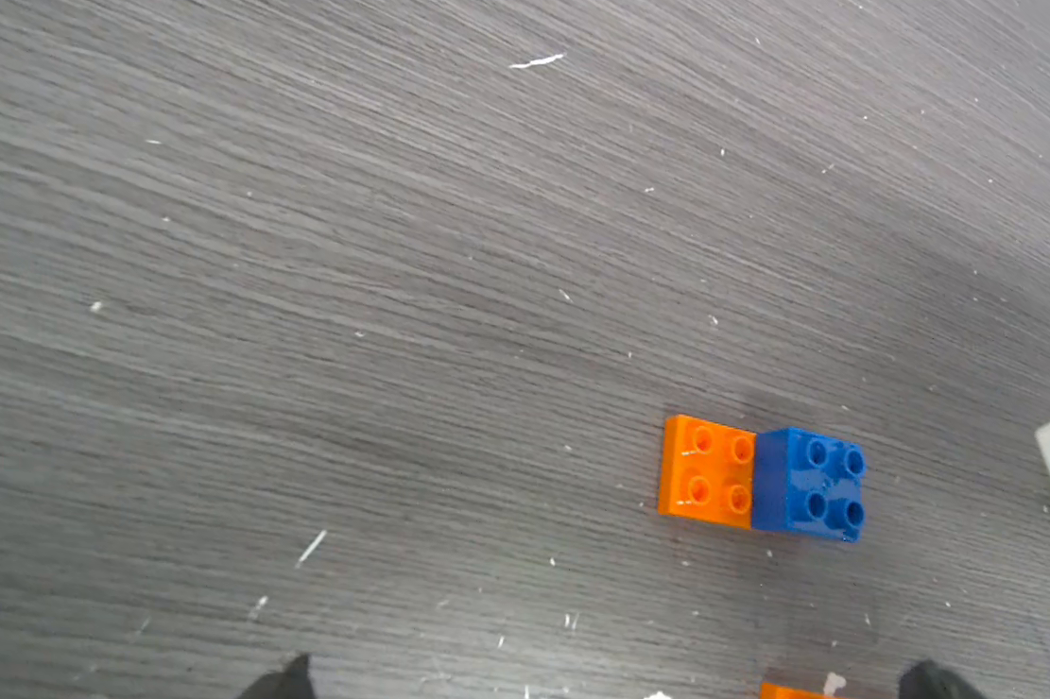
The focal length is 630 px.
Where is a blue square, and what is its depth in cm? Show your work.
Position in the image: (808, 469)
Edge pixels: (753, 475), (861, 490)
Size in pixels = sqrt((861 - 753)^2 + (490 - 475)^2) = 109 px
Real size: about 3.7 cm
Depth = focal length * real size / size in pixels = 630 * 3.7 / 109 = 21.4 cm
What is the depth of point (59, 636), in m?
0.149
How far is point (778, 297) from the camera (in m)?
0.266
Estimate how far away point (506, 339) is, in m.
0.212
